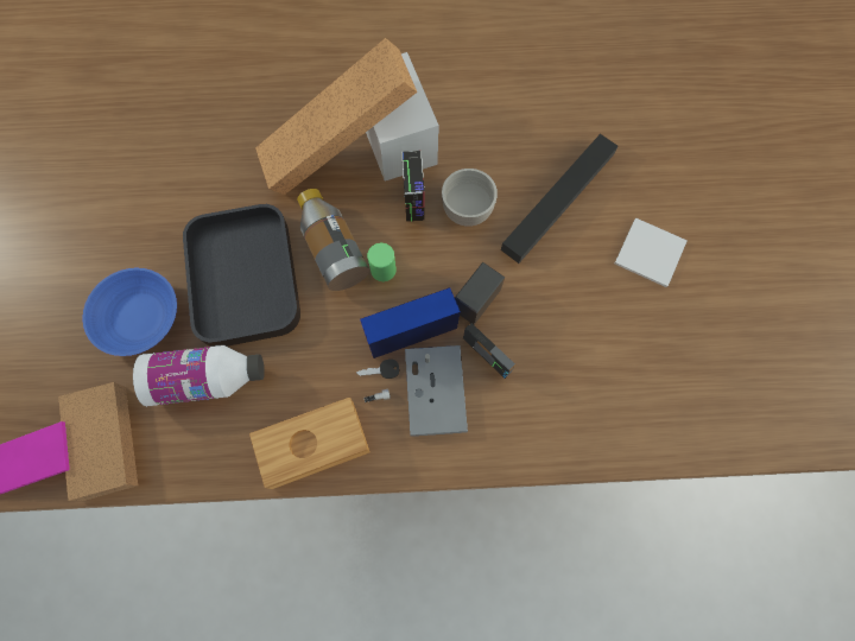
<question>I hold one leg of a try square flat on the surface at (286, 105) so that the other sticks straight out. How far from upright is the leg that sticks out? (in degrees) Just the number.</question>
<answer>0</answer>
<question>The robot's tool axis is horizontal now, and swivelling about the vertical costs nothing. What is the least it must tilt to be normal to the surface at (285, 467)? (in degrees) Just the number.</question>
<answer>90</answer>
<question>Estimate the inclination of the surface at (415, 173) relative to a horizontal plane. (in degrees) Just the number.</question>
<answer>0</answer>
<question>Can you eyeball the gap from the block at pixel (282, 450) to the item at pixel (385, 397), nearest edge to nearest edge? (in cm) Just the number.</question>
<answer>1.3</answer>
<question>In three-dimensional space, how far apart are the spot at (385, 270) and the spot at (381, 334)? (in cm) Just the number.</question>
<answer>9.4</answer>
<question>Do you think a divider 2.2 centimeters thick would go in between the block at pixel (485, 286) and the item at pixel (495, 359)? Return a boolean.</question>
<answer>False</answer>
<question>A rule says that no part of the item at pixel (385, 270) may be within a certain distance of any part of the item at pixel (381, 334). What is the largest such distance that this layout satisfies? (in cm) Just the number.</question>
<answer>5.8</answer>
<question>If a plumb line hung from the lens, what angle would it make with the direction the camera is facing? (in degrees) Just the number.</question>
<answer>18</answer>
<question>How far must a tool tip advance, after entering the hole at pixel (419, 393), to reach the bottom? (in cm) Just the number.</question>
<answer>0.5</answer>
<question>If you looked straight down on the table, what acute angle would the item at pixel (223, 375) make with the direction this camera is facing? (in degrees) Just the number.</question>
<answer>83</answer>
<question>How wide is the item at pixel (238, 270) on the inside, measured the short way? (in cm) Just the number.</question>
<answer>11.8</answer>
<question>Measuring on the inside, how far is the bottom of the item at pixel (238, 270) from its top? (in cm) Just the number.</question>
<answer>2.0</answer>
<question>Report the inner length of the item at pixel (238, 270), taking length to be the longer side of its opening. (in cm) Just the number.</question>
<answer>16.2</answer>
